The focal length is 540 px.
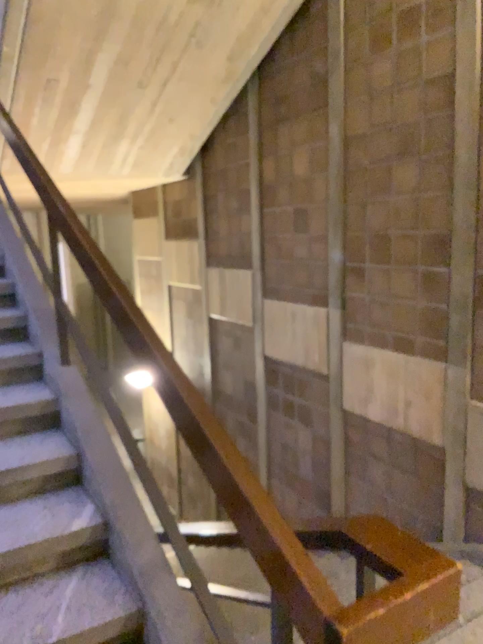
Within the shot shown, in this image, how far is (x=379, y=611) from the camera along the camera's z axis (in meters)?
0.98

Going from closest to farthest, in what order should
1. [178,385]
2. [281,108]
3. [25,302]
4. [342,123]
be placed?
[178,385] → [25,302] → [342,123] → [281,108]

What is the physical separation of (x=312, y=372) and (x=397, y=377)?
1.04 metres

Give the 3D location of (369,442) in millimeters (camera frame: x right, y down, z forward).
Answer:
(1056, 1044, 4449)

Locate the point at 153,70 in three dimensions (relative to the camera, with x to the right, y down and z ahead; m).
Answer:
(-0.75, -2.11, 4.70)

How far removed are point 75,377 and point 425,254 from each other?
8.20 feet

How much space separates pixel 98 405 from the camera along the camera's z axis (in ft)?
7.32

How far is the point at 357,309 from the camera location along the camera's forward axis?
4438 mm

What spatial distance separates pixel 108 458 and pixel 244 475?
1.06 meters

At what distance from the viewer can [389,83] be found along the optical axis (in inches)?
152

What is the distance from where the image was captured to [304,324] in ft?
16.4

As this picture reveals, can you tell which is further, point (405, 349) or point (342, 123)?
point (342, 123)

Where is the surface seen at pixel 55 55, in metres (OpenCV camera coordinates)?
(-1.45, -2.03, 4.26)

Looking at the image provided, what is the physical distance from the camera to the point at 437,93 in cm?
352

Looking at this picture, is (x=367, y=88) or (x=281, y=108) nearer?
(x=367, y=88)

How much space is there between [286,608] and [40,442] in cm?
157

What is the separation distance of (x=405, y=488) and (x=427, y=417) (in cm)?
64

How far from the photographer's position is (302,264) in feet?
16.2

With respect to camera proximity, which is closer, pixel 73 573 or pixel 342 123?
pixel 73 573

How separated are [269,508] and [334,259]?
3646mm

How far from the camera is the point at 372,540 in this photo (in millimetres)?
1171

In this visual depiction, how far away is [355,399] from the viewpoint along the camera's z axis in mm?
4547

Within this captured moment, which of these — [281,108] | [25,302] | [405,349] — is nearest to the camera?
[25,302]
